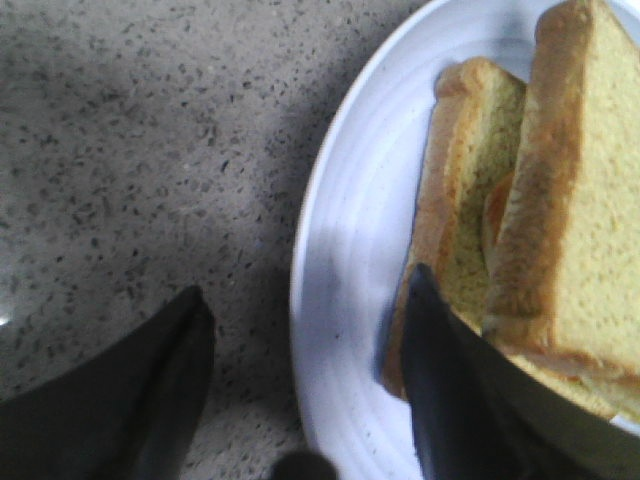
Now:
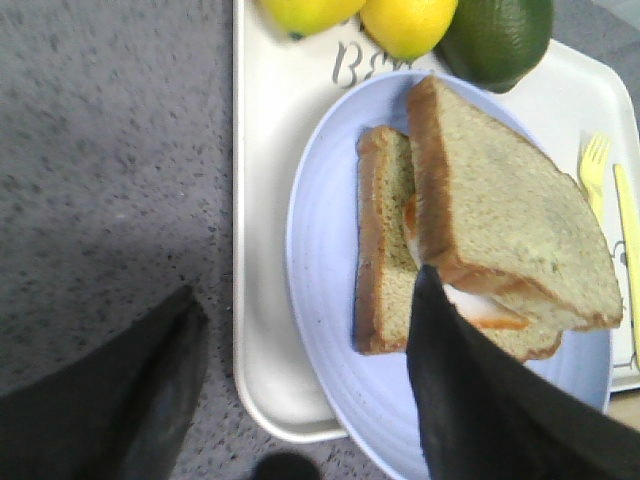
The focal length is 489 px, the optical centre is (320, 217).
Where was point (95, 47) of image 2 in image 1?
out of view
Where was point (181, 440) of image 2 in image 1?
on the gripper
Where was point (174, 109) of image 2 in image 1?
out of view
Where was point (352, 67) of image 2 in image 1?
out of view
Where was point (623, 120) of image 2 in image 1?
out of view
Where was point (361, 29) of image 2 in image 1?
out of view
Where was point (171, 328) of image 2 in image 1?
on the gripper
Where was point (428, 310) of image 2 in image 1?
on the gripper
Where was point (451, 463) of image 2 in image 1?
on the gripper
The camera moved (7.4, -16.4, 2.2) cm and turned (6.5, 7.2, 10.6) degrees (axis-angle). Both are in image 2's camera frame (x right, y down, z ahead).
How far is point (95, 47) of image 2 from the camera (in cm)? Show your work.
Match in image 1: out of view, so can't triangulate
Depth: about 21.2 cm
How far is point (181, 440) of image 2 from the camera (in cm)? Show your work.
Match in image 1: it moves with the camera, so can't triangulate
Depth: about 10.2 cm
